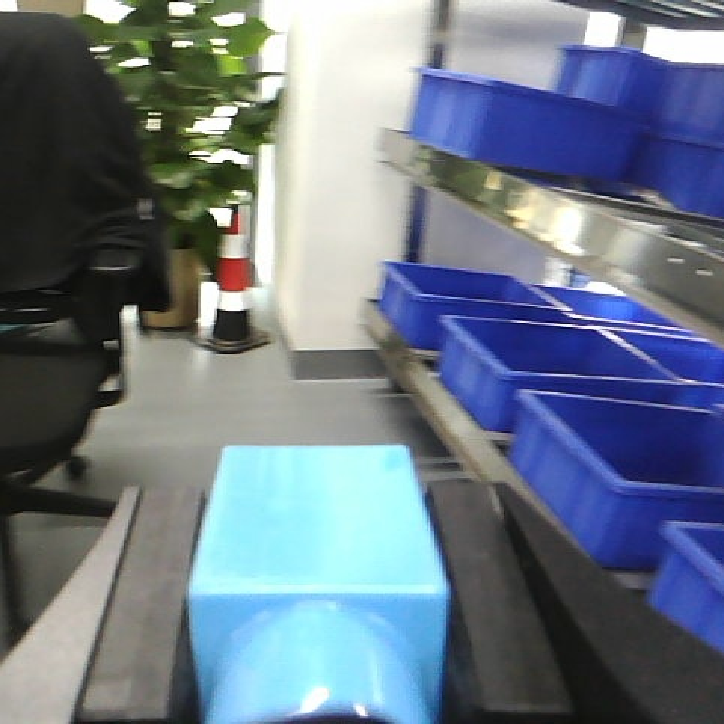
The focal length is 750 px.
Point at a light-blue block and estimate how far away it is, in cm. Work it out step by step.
Position in the image: (320, 589)
Opposite edges: (189, 585), (447, 585)
Apparent span = 447 - 189 = 258 px
Physical span ≈ 3.1 cm
Distance = focal length · physical span / apparent span = 750 · 3.1 / 258 = 9.0 cm
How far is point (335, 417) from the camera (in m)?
2.29
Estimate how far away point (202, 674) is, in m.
0.09
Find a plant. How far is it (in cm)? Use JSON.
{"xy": [177, 56], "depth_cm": 243.6}
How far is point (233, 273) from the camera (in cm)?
265.0
